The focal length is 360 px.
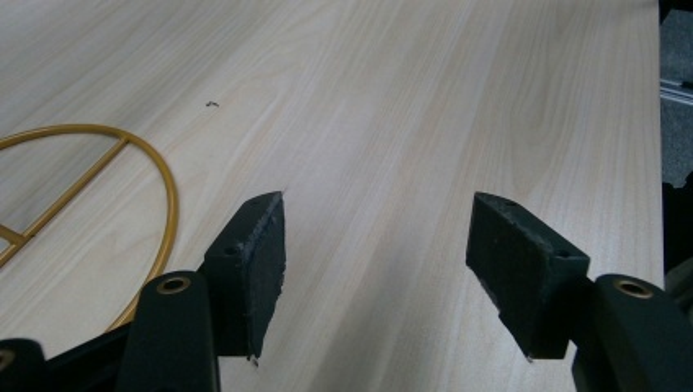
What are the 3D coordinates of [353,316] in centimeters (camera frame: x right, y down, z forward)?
(0.3, 5.4, 16.1)

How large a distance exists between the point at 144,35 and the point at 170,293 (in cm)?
27.7

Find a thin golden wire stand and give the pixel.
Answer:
(167,178)

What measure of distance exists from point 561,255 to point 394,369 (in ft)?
0.335

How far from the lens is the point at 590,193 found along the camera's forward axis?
192mm

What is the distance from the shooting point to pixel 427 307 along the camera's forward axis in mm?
162

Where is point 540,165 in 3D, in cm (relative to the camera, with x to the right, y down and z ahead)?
(11.0, -1.7, 20.1)

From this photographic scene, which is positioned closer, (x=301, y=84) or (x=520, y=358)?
(x=520, y=358)

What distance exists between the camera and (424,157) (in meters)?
0.206

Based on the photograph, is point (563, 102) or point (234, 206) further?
point (563, 102)

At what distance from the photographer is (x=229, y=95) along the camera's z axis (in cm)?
23.4

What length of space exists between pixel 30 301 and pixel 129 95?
0.448 feet

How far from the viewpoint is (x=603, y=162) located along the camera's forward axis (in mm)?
202

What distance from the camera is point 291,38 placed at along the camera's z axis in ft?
0.866

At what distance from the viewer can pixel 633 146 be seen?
0.208 meters

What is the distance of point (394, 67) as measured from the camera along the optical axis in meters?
0.245

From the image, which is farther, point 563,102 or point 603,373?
point 563,102

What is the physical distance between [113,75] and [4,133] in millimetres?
73
